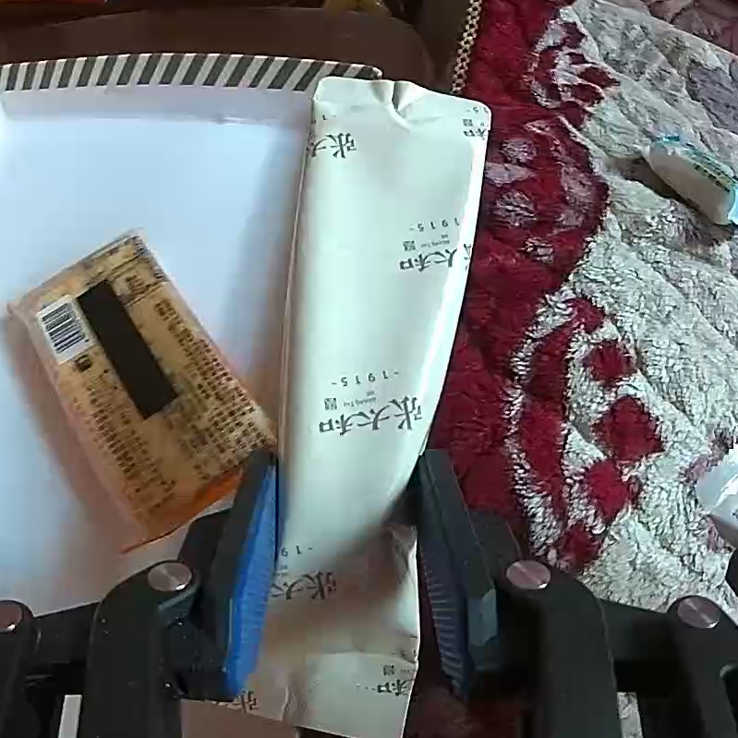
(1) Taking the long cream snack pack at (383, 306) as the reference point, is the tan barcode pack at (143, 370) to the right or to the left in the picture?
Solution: Left.
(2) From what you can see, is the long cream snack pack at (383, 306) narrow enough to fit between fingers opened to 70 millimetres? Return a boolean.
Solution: True
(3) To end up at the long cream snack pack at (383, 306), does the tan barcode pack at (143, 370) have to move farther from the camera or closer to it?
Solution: Closer.
